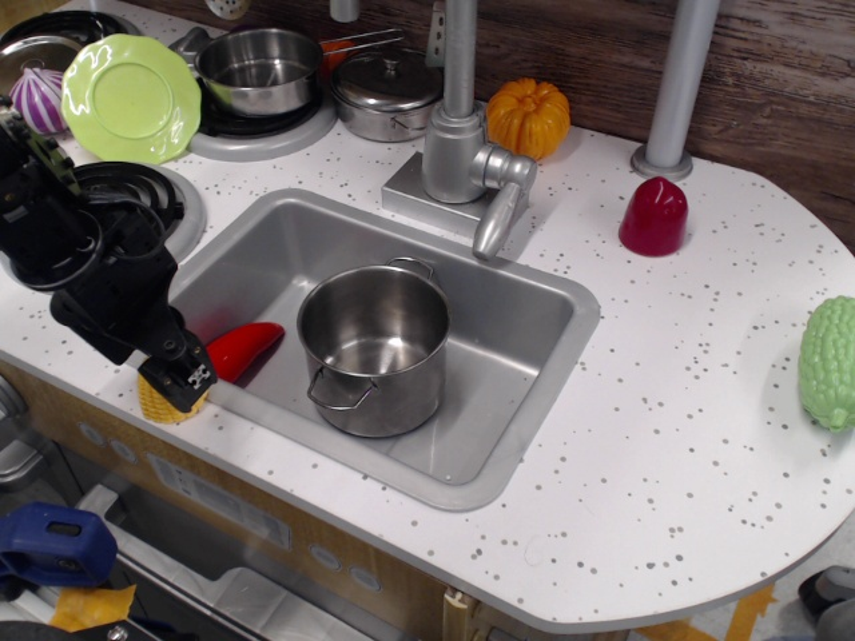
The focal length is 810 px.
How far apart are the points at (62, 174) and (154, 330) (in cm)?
8.3
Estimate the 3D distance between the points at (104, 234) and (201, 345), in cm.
7.0
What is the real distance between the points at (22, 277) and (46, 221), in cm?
3.2
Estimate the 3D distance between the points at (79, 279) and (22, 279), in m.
0.023
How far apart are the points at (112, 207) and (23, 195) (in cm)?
4.4
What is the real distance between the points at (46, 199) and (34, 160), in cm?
2.3
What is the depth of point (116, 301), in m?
0.365
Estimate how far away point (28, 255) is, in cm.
32.5
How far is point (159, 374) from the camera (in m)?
0.372
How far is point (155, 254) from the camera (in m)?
0.373
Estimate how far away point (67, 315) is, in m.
0.403
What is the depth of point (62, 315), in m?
0.400
